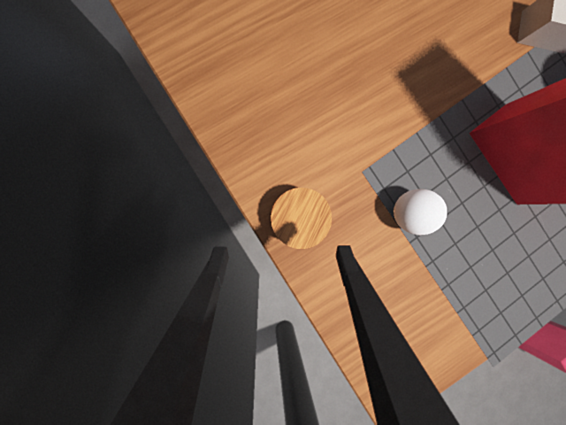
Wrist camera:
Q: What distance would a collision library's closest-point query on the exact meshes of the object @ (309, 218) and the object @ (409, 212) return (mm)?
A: 59
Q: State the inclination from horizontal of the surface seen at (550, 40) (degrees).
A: 90
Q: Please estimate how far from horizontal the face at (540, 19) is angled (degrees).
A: 90
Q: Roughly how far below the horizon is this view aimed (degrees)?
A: 85
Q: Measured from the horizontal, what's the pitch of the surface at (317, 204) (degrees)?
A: 0
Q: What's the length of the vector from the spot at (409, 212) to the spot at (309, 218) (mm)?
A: 81
